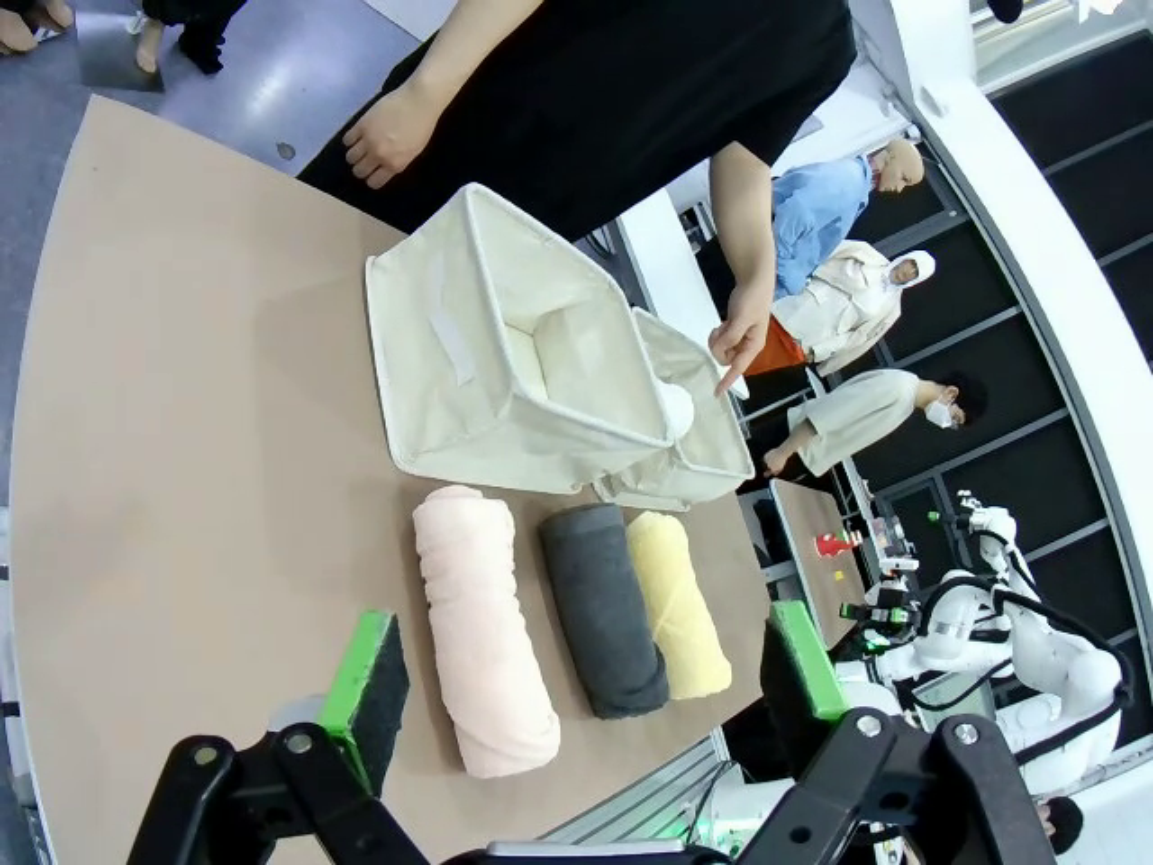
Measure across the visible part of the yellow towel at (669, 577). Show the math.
Actual size ≈ 22.0 cm
Edge pixels: (649, 512), (705, 694)
Size in pixels = √((705 - 649)² + (694 - 512)²) = 190 px
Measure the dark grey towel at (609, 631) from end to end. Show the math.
Actual size ≈ 19.9 cm
Edge pixels: (574, 509), (633, 715)
Size in pixels = √((633 - 574)² + (715 - 509)²) = 214 px
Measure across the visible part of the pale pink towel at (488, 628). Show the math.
Actual size ≈ 6.5 cm
Edge pixels: (435, 641), (523, 621)
Size in pixels = √((523 - 435)² + (641 - 621)²) = 90 px
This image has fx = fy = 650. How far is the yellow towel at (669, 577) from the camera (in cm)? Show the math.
Depth = focal length · actual size / size in pixels = 650 · 22.0 / 190 = 75.3 cm
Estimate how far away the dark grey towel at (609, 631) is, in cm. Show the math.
Depth = focal length · actual size / size in pixels = 650 · 19.9 / 214 = 60.4 cm
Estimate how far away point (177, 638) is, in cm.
30.4
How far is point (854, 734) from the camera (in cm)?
9.2
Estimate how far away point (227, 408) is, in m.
0.394
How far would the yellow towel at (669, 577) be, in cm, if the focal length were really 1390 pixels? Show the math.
Depth = focal length · actual size / size in pixels = 1390 · 22.0 / 190 = 160.9 cm
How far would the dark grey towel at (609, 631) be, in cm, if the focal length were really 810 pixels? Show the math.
Depth = focal length · actual size / size in pixels = 810 · 19.9 / 214 = 75.3 cm
